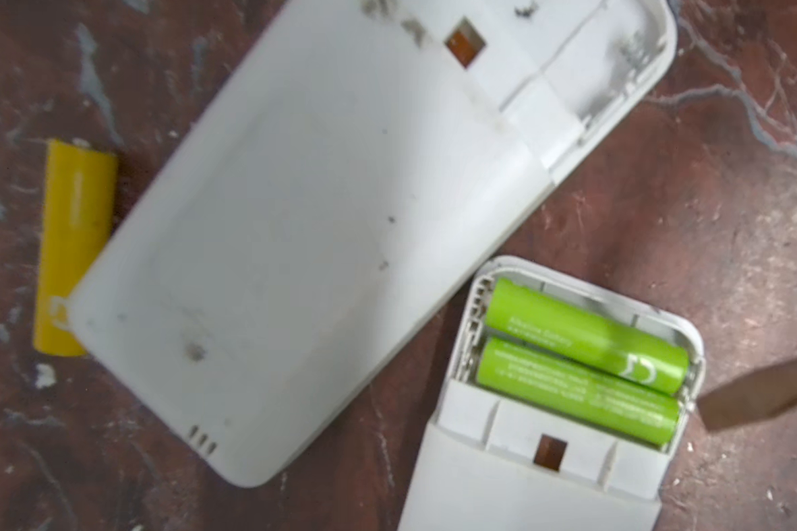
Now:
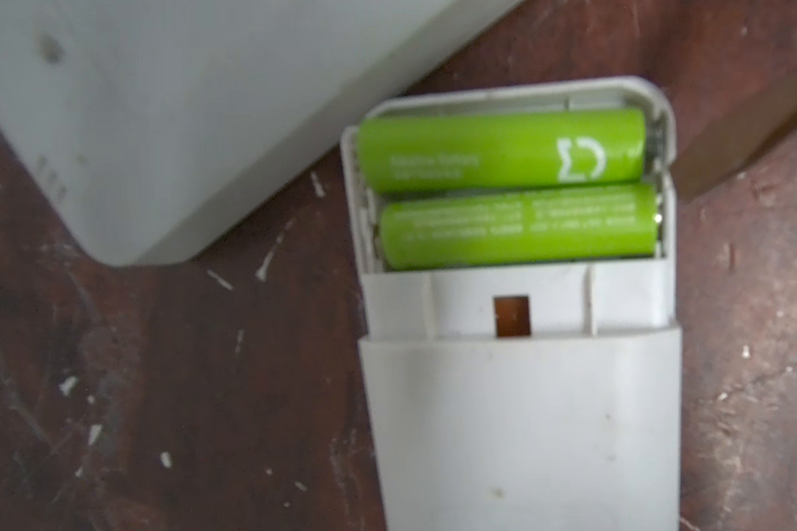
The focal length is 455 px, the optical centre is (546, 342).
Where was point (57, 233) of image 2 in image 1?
[121, 412]
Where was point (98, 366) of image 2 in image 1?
[161, 514]
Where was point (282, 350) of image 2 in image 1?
[320, 485]
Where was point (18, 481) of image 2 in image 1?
out of view
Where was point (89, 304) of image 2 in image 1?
[151, 465]
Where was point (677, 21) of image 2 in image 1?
[611, 217]
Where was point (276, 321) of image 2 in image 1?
[313, 463]
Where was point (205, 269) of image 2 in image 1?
hidden
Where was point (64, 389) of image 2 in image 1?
out of view
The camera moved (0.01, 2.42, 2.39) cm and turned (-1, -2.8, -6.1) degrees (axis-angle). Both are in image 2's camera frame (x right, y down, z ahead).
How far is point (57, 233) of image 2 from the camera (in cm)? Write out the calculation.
Match in image 1: (121, 412)
Lens distortion: small
Corrected for the turn = (121, 412) rotated by (1, 2.8, 6.1) degrees = (157, 359)
Shift in y = 359 - 233 = 126 px
Pixels from centre = 359 - 342 = 17 px
Depth = (focal length · move down - pixels from centre · move ahead) / shift = (455 · 2.42 - 17 · 2.39) / 126 = (1101.1 - 40.63) / 126 = 1060.47 / 126 = 8.4 cm
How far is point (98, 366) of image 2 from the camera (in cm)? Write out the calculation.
Match in image 1: (161, 514)
Lens distortion: small, but non-square pixels can throw off triangulation
Depth by eye ≈ 9.9 cm
